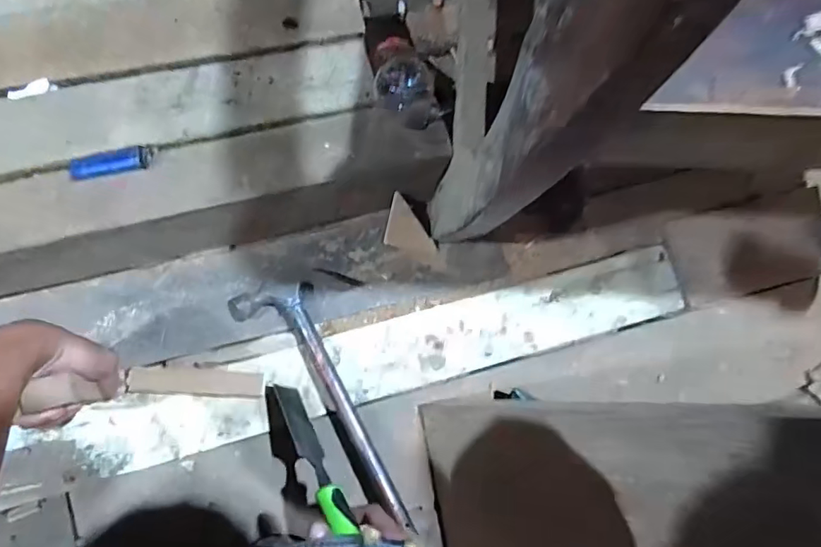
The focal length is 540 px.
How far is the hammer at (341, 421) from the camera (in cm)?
60.7
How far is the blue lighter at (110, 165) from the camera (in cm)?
51.6
